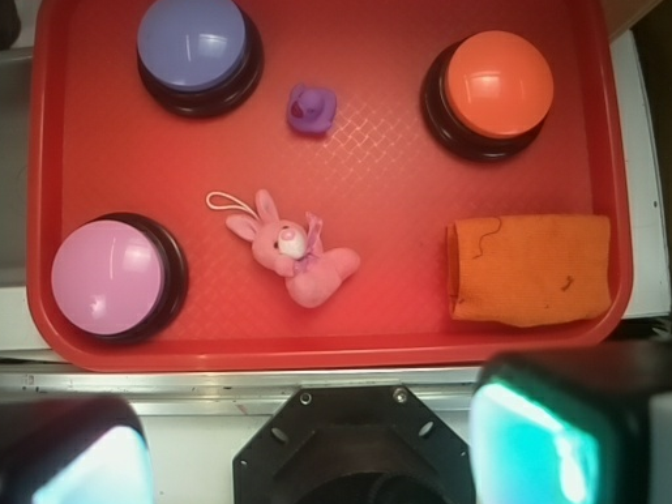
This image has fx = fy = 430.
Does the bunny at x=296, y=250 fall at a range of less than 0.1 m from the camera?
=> No
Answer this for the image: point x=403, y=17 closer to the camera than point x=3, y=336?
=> No
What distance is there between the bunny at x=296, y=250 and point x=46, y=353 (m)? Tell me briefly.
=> ~0.188 m
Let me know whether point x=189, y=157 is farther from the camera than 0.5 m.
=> No
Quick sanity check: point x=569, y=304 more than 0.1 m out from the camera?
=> Yes
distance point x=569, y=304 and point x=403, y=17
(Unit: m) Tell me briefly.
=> About 0.231 m apart.
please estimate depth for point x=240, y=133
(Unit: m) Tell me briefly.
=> About 0.297 m.
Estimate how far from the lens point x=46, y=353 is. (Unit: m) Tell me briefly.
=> About 0.274 m from the camera.
